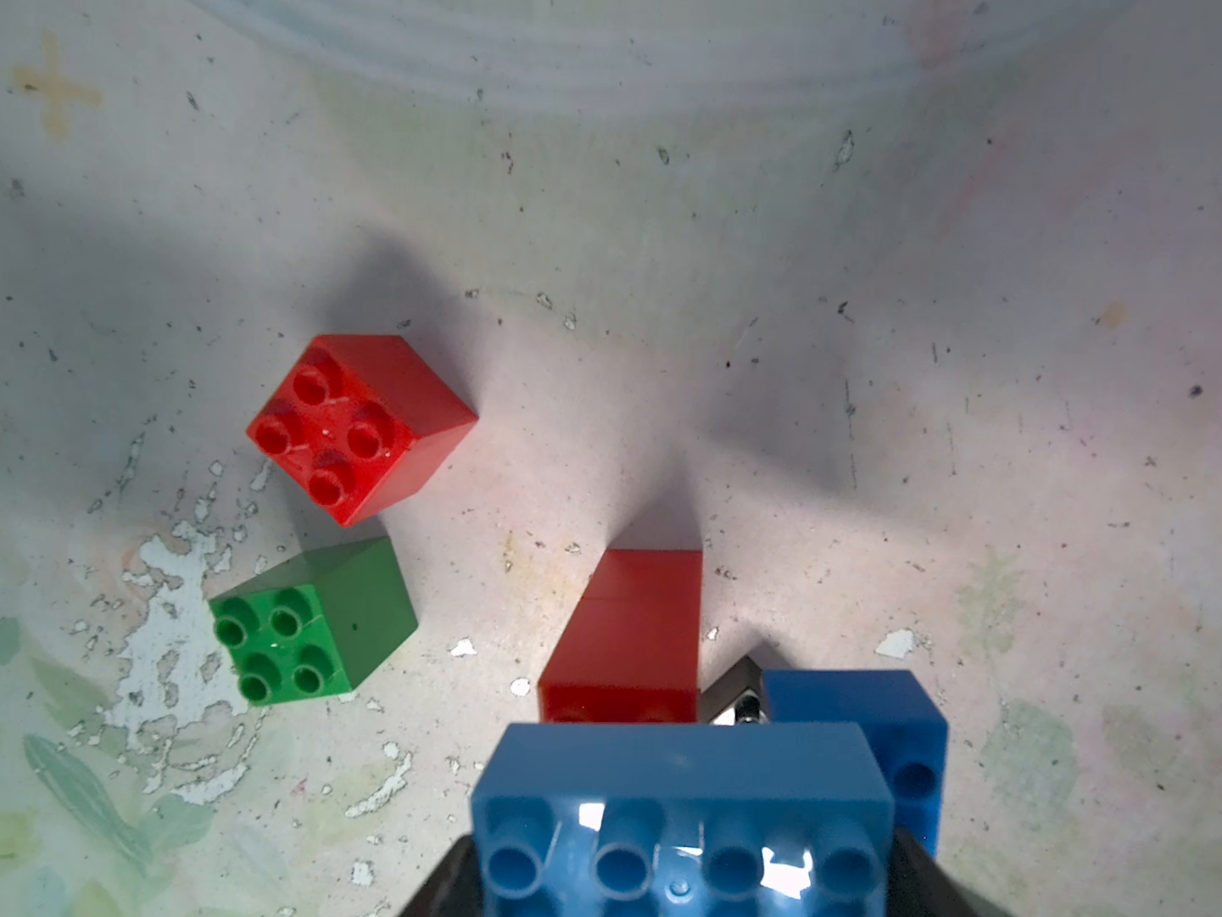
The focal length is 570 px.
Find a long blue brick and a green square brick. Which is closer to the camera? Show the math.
Long blue brick: at (687, 850), depth ≈ 7.7 cm
Green square brick: at (314, 623), depth ≈ 15.6 cm
Depths: 7.7 < 15.6
Answer: long blue brick
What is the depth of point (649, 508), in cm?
18.5
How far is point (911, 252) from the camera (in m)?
0.162
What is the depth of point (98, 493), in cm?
19.7
